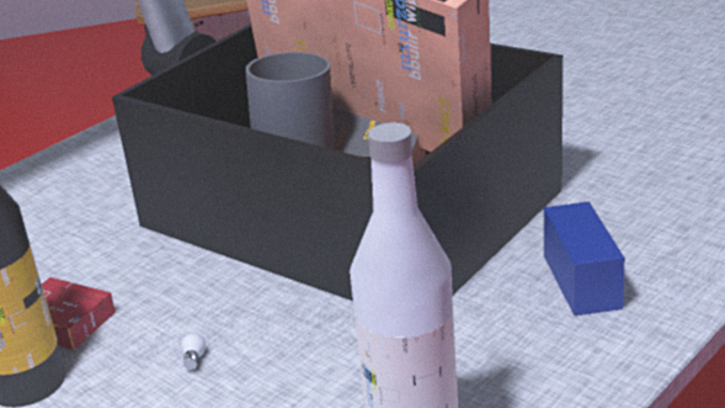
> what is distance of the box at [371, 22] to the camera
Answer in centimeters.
109.3
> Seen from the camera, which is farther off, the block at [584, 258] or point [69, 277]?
point [69, 277]
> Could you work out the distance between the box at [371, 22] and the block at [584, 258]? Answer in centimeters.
31.4
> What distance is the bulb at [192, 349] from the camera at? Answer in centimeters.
103.0
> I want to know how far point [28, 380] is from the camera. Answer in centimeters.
99.3
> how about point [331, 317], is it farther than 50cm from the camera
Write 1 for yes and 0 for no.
1
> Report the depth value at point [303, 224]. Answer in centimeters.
110.1
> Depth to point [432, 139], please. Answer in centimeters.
114.5
